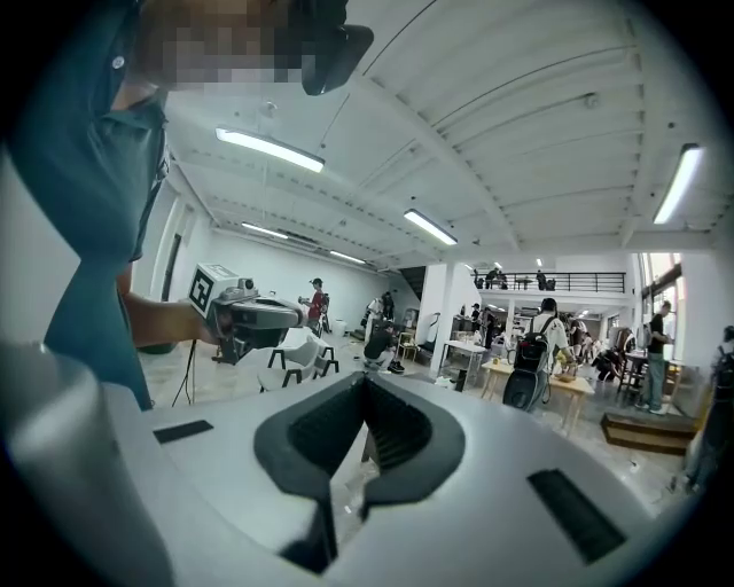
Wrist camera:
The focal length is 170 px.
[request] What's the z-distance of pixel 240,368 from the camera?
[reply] about 198.7 centimetres
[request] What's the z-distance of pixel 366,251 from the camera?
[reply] about 493.5 centimetres
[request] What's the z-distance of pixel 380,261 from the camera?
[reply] about 519.6 centimetres
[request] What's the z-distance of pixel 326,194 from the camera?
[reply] about 252.9 centimetres
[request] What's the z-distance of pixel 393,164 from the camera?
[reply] about 168.2 centimetres
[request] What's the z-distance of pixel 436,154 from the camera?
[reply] about 124.1 centimetres
